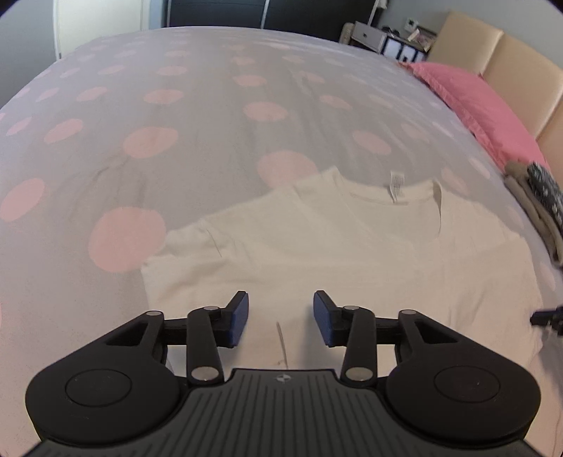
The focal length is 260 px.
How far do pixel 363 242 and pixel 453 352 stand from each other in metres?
0.190

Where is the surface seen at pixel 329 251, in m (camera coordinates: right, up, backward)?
(0.042, -0.014, -0.233)

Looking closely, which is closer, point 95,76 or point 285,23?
point 95,76

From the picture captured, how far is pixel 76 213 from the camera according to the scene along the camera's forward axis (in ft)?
0.661

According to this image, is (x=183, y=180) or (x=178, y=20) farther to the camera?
(x=178, y=20)

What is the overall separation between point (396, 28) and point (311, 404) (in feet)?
7.935

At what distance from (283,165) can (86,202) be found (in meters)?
0.225

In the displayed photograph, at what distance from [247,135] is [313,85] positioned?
1.001 feet

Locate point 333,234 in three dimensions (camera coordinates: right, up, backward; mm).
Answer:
(47, 1, -242)

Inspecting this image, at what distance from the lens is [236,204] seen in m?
0.250

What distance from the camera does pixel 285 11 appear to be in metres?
1.527

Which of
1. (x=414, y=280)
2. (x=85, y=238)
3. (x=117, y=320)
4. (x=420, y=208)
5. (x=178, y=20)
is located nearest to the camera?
(x=117, y=320)

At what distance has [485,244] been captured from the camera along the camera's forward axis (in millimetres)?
302

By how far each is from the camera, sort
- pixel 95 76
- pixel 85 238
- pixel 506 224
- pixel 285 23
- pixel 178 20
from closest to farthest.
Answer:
pixel 85 238 → pixel 506 224 → pixel 95 76 → pixel 178 20 → pixel 285 23

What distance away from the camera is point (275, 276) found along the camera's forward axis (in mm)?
197

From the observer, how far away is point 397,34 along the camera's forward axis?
1.411 m

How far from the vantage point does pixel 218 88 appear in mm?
416

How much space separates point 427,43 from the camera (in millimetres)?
1212

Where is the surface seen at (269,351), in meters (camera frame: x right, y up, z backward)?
(-0.008, -0.074, -0.158)

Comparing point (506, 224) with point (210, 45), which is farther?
point (210, 45)

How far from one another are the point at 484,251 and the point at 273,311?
0.316 m

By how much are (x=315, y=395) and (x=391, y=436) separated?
2.1 centimetres

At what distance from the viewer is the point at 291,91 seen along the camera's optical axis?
18.29 inches
